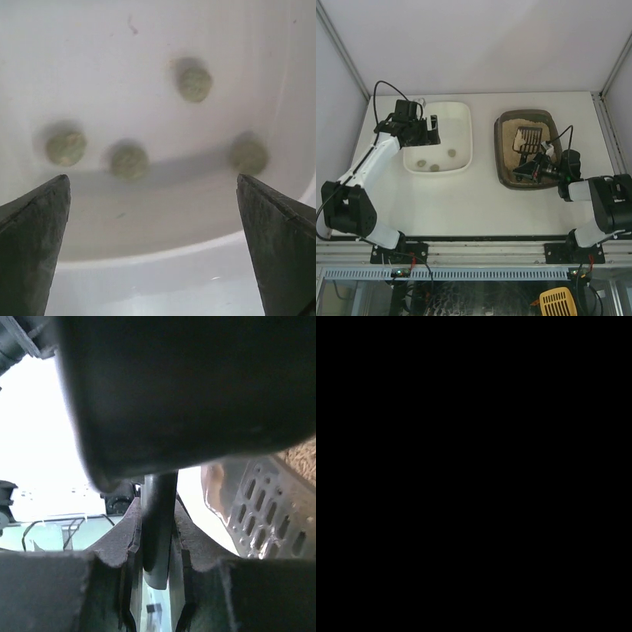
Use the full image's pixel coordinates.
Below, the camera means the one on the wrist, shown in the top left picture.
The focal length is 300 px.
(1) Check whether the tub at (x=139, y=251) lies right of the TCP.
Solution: nope
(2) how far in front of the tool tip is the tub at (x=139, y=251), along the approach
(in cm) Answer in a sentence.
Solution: The fingertips would come level with the tub at (x=139, y=251) after a forward move of 0.7 centimetres.
